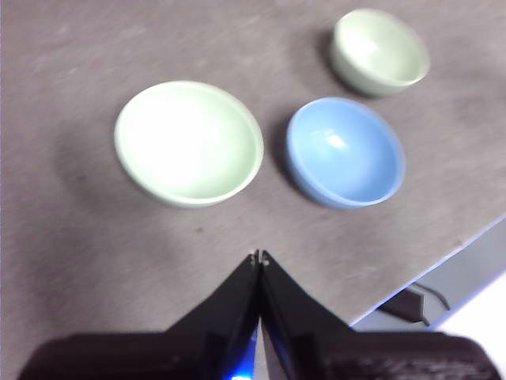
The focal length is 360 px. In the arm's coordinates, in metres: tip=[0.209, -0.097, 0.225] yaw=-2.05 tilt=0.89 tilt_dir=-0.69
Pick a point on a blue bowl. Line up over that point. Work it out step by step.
Blue bowl: at (345, 151)
Going straight down, the gripper lands at: (199, 338)
Error right in the picture ≈ 0.164 m
Error up in the picture ≈ 0.219 m
Picture right, in the arm's axes = (cos(yaw), sin(yaw)) = (cos(-2.05), sin(-2.05)) = (-0.461, -0.887)
Picture up, in the arm's axes = (-sin(yaw), cos(yaw)) = (0.887, -0.461)
Move = error right × picture right + error up × picture up = 0.164 × (-0.461, -0.887) + 0.219 × (0.887, -0.461) = (0.119, -0.246) m
New position = tip + move = (0.209, -0.097) + (0.119, -0.246) = (0.328, -0.343) m
Length of the move = √(0.119² + (-0.246)²) = 0.273 m
Lined up before moving (within 0.02 m)? 0.273 ≥ 0.02, so no
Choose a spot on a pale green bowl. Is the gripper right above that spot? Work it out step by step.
Pale green bowl: at (190, 142)
Going straight down, the gripper lands at: (199, 338)
Error right in the picture ≈ -0.026 m
Error up in the picture ≈ 0.198 m
Picture right, in the arm's axes = (cos(yaw), sin(yaw)) = (cos(-2.05), sin(-2.05)) = (-0.461, -0.887)
Picture up, in the arm's axes = (-sin(yaw), cos(yaw)) = (0.887, -0.461)
Move = error right × picture right + error up × picture up = -0.026 × (-0.461, -0.887) + 0.198 × (0.887, -0.461) = (0.188, -0.068) m
New position = tip + move = (0.209, -0.097) + (0.188, -0.068) = (0.397, -0.165) m
Length of the move = √(0.188² + (-0.068)²) = 0.200 m
Lined up (within 0.02 m)? 0.200 ≥ 0.02, so no
